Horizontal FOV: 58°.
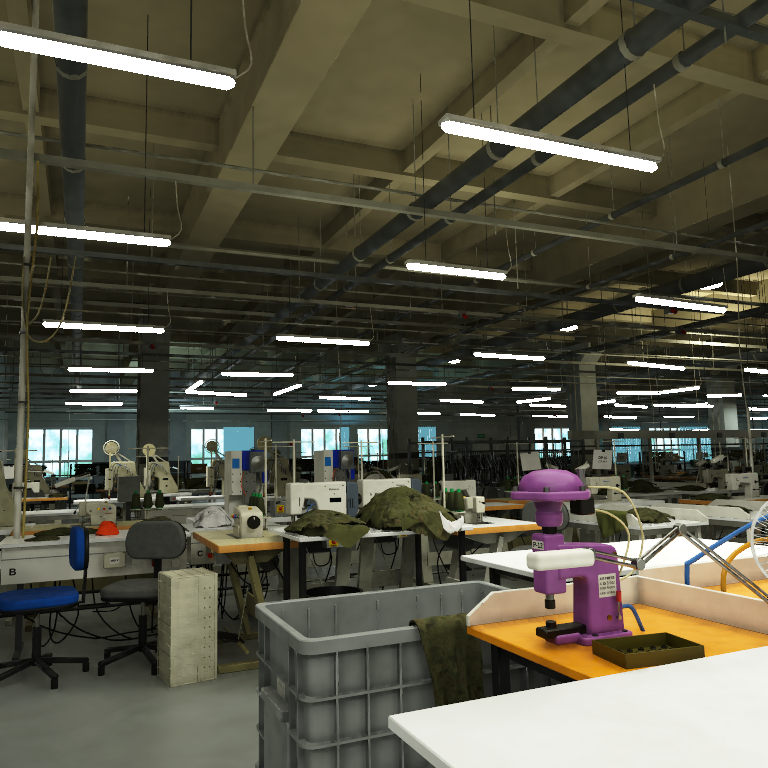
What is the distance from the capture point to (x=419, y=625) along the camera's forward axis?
2133mm

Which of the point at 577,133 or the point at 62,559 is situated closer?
the point at 62,559

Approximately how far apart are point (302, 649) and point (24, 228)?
4323 millimetres

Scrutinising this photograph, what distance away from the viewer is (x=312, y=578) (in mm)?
7421

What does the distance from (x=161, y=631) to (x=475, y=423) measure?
1110.47 inches

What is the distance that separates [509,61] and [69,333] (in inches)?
579.85

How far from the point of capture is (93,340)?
12.068 metres

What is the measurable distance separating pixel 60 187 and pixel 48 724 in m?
7.563

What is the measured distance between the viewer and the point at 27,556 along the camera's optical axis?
448.9cm

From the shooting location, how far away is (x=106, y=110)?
22.587ft

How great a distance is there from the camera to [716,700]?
133.0 cm

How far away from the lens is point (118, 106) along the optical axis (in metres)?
6.936

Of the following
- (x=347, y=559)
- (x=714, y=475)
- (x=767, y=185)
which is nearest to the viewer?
(x=347, y=559)

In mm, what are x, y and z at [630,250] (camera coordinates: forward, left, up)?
(10301, -3681, 1993)

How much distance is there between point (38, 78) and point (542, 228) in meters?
5.012

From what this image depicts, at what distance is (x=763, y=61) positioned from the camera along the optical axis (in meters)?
6.212

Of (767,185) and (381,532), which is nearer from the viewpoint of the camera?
(381,532)

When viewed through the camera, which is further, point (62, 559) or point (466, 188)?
point (466, 188)

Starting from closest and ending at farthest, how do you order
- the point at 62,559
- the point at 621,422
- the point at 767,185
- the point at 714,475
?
1. the point at 62,559
2. the point at 767,185
3. the point at 714,475
4. the point at 621,422

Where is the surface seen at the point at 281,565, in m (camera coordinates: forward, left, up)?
(6.387, 0.949, -1.680)

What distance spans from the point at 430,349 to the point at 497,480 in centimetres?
822.8

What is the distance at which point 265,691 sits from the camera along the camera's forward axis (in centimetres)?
231.5

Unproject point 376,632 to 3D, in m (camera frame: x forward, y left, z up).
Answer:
(2.085, 0.023, -0.751)
